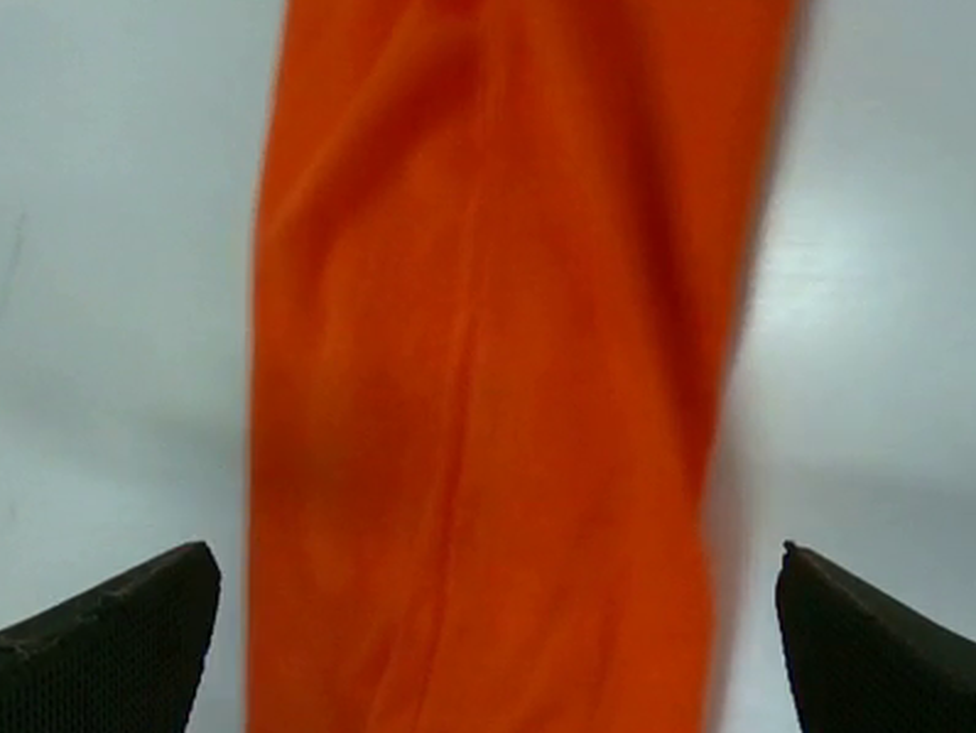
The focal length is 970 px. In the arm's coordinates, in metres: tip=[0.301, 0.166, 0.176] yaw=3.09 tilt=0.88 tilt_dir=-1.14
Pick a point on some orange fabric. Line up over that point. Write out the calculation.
Orange fabric: at (535, 55)
Going straight down, the gripper lands at: (776, 451)
Gap right in the picture ≈ -0.070 m
Gap up in the picture ≈ 0.118 m
Picture right, in the arm's axes = (cos(yaw), sin(yaw)) = (cos(3.09), sin(3.09)) = (-0.999, 0.052)
Picture up, in the arm's axes = (-sin(yaw), cos(yaw)) = (-0.052, -0.999)
Move = gap right * picture right + gap up * picture up = -0.070 * (-0.999, 0.052) + 0.118 * (-0.052, -0.999) = (0.064, -0.122) m
Goal = tip + move = (0.301, 0.166) + (0.064, -0.122) = (0.365, 0.044) m
Distance to move = sqrt(0.064^2 + (-0.122)^2) = 0.138 m
Lined up to begin with (within 0.02 m)? 0.138 >= 0.02, so no
